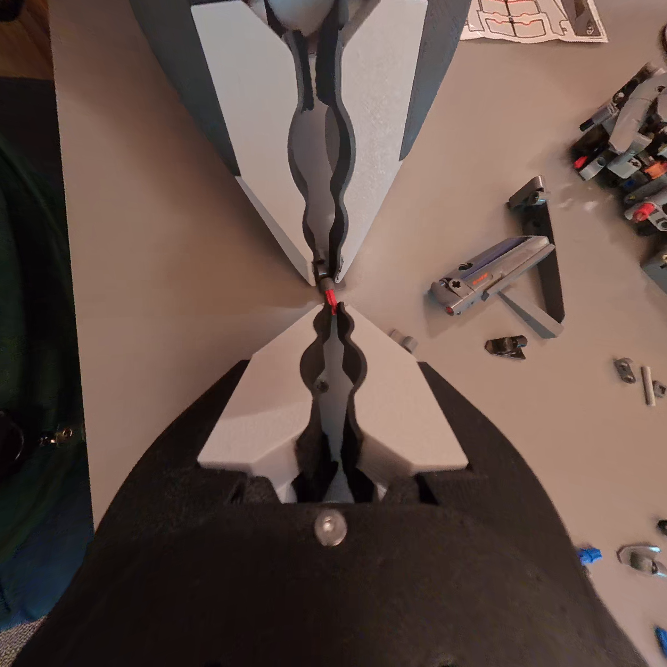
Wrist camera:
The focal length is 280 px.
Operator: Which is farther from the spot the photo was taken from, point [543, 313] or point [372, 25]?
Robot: point [543, 313]
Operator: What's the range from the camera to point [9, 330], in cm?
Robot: 12.7
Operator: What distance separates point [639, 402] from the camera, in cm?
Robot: 17.3
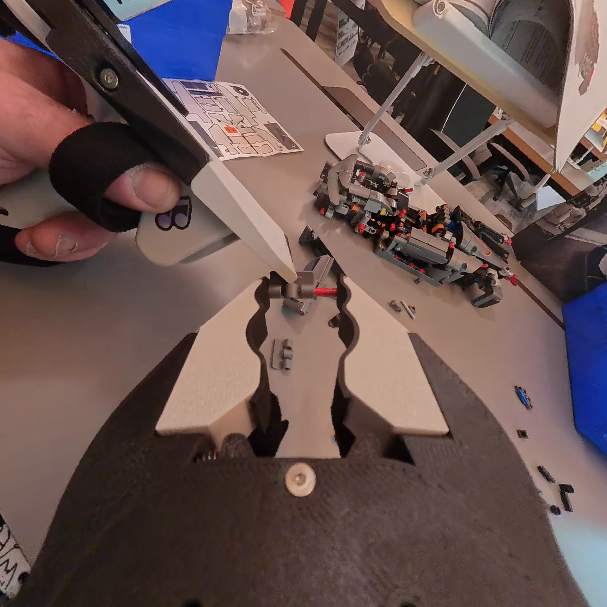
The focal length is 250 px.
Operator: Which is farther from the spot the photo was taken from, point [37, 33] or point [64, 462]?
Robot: point [64, 462]
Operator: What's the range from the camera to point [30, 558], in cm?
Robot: 11.0
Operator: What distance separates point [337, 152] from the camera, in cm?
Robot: 39.9
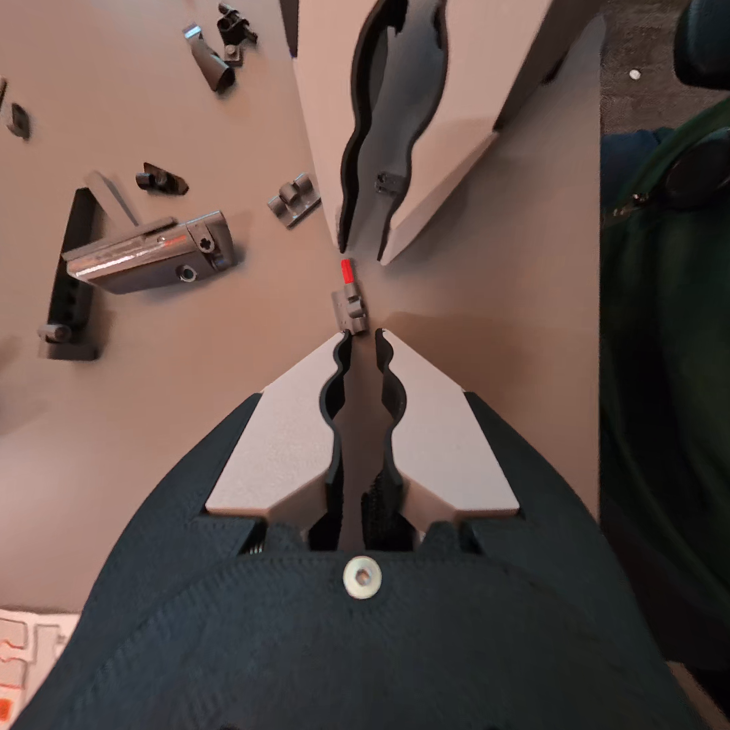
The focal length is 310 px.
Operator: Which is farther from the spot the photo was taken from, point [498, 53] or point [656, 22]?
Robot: point [656, 22]
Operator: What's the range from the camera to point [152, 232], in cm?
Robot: 13.6
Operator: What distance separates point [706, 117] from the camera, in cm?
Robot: 16.5
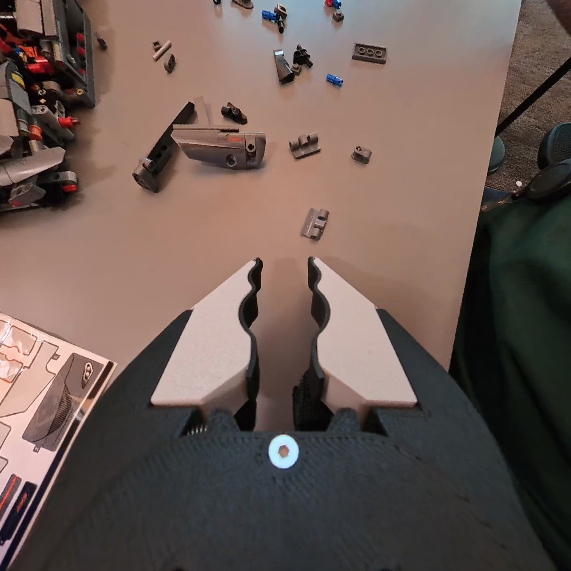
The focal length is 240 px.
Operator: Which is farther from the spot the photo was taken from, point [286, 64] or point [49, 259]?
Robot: point [286, 64]
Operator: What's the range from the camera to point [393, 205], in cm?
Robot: 19.7
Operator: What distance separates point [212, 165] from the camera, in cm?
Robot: 20.1
